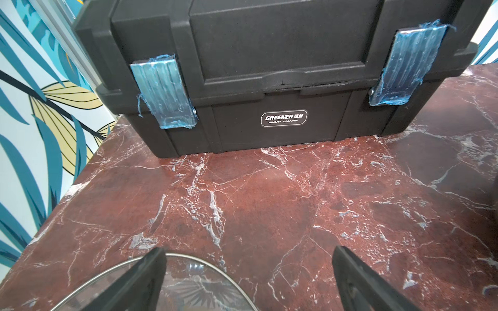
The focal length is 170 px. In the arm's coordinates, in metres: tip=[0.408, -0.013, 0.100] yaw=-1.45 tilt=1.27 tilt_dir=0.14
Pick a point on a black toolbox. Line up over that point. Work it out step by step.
Black toolbox: pixel (270, 57)
Spot straight below the gripper: (254, 289)
Error right in the image ≈ 0.025 m
Error up in the image ≈ 0.154 m
Image right, in the arm's axes = (cos(yaw), sin(yaw)) = (cos(-1.45), sin(-1.45)) = (0.121, -0.993)
Image up, in the arm's axes = (-sin(yaw), cos(yaw)) = (0.993, 0.121)
Move = error right × image right + error up × image up = 0.025 × (0.121, -0.993) + 0.154 × (0.993, 0.121) = (0.156, -0.006) m
Target = tip + move = (0.408, -0.013) + (0.156, -0.006) = (0.564, -0.019) m
Length of the move = √(0.156² + (-0.006)²) = 0.156 m
Lined up to begin with (within 0.02 m)? 0.156 ≥ 0.02, so no
